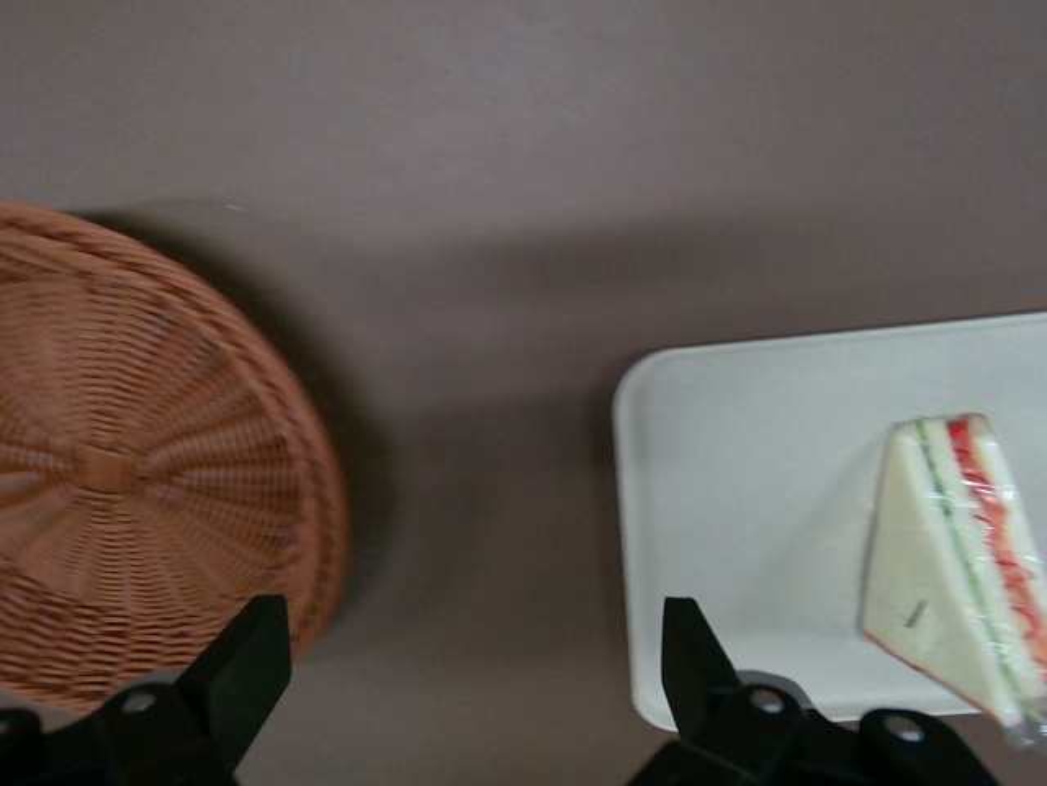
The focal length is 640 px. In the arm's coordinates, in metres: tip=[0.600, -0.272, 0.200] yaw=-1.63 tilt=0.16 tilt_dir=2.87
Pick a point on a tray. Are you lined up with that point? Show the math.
Tray: pixel (738, 490)
Spot straight below the gripper: (515, 381)
Offset right in the image ~ 0.128 m
Offset up in the image ~ -0.066 m
Image right, in the arm's axes = (cos(yaw), sin(yaw)) = (cos(-1.63), sin(-1.63)) = (-0.059, -0.998)
Image up, in the arm's axes = (-sin(yaw), cos(yaw)) = (0.998, -0.059)
Move = offset right * image right + offset up * image up = 0.128 * (-0.059, -0.998) + (-0.066) * (0.998, -0.059) = (-0.073, -0.124) m
Goal = tip + move = (0.600, -0.272) + (-0.073, -0.124) = (0.527, -0.396) m
Distance to move = sqrt((-0.073)**2 + (-0.124)**2) = 0.144 m
Lined up (within 0.02 m)? 0.144 >= 0.02, so no
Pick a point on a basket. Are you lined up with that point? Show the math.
Basket: pixel (131, 477)
Spot straight below the gripper: (515, 381)
Offset right in the image ~ -0.221 m
Offset up in the image ~ -0.053 m
Image right, in the arm's axes = (cos(yaw), sin(yaw)) = (cos(-1.63), sin(-1.63)) = (-0.059, -0.998)
Image up, in the arm's axes = (-sin(yaw), cos(yaw)) = (0.998, -0.059)
Move = offset right * image right + offset up * image up = -0.221 * (-0.059, -0.998) + (-0.053) * (0.998, -0.059) = (-0.040, 0.224) m
Goal = tip + move = (0.600, -0.272) + (-0.040, 0.224) = (0.560, -0.048) m
Distance to move = sqrt((-0.040)**2 + 0.224**2) = 0.228 m
Lined up (within 0.02 m)? 0.228 >= 0.02, so no
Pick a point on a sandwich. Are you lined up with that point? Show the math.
Sandwich: pixel (956, 565)
Spot straight below the gripper: (515, 381)
Offset right in the image ~ 0.220 m
Offset up in the image ~ -0.077 m
Image right, in the arm's axes = (cos(yaw), sin(yaw)) = (cos(-1.63), sin(-1.63)) = (-0.059, -0.998)
Image up, in the arm's axes = (-sin(yaw), cos(yaw)) = (0.998, -0.059)
Move = offset right * image right + offset up * image up = 0.220 * (-0.059, -0.998) + (-0.077) * (0.998, -0.059) = (-0.090, -0.215) m
Goal = tip + move = (0.600, -0.272) + (-0.090, -0.215) = (0.510, -0.487) m
Distance to move = sqrt((-0.090)**2 + (-0.215)**2) = 0.233 m
Lined up (within 0.02 m)? 0.233 >= 0.02, so no
